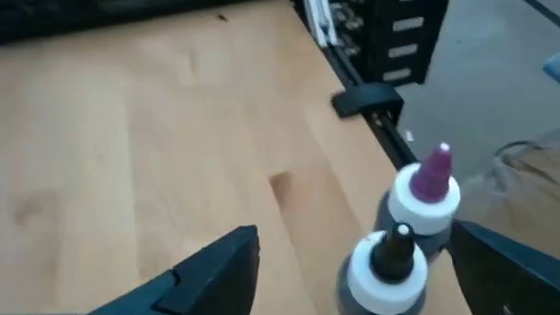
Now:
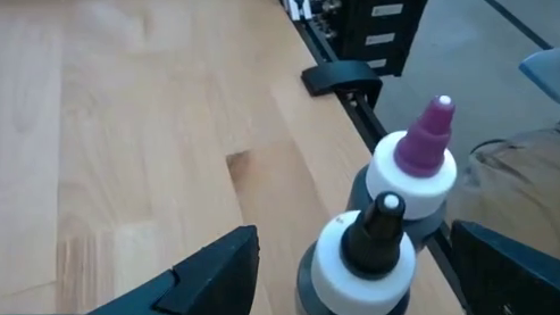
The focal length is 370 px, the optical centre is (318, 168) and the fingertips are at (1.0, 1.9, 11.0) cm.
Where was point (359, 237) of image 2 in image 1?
[382, 252]
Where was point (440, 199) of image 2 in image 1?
[446, 220]
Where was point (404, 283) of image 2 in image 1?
[419, 286]
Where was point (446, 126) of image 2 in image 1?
[448, 165]
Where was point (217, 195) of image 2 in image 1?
[265, 211]
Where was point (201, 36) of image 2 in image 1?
[240, 69]
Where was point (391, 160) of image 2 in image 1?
[407, 190]
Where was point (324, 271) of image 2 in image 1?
[357, 277]
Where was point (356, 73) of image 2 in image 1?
[379, 95]
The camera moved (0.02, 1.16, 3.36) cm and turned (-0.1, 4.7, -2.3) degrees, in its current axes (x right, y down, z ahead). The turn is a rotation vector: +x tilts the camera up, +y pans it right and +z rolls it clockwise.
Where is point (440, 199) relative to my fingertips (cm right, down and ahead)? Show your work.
Match in image 1: (446, 220)
Lens distortion: small
Without the rotation = (446, 220) rotated by (0.1, -4.7, 2.3) degrees = (411, 222)
Disparity in x = 411 - 440 = -29 px
Pixels from centre = 411 - 318 = 93 px
Depth = (focal length * move right - pixels from centre * move ahead) / disparity = (370 * 0.02 - 93 * 3.36) / (-29) = (7.4 - 312.48) / (-29) = -305.08 / (-29) = 10.5 cm
Right of the camera = (x - centre x) * depth / focal length = (440 - 318) * 10.5 / 370 = 3.5 cm
Down from the camera = (y - centre y) * depth / focal length = (199 - 168) * 10.5 / 370 = 0.9 cm
From the fingertips = (right, down, depth) - fingertips = (3.5, 0.9, 10.5) - (1.0, 1.9, 11.0) = (2.5, -1.0, -0.5) cm
Is that point where the fingertips would close? maybe
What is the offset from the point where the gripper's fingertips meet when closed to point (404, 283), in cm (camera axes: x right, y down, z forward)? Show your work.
Match in image 1: (419, 286)
Lens distortion: small
Without the rotation = (419, 286) rotated by (0.1, -4.7, 2.3) degrees = (382, 286)
Disparity in x = 382 - 404 = -22 px
Pixels from centre = 382 - 318 = 64 px
Depth = (focal length * move right - pixels from centre * move ahead) / disparity = (370 * 0.02 - 64 * 3.36) / (-22) = (7.4 - 215.04) / (-22) = -207.64 / (-22) = 9.4 cm
Right of the camera = (x - centre x) * depth / focal length = (404 - 318) * 9.4 / 370 = 2.2 cm
Down from the camera = (y - centre y) * depth / focal length = (283 - 168) * 9.4 / 370 = 2.9 cm
From the fingertips = (right, down, depth) - fingertips = (2.2, 2.9, 9.4) - (1.0, 1.9, 11.0) = (1.2, 1.0, -1.6) cm
Is that point where the fingertips would close? yes
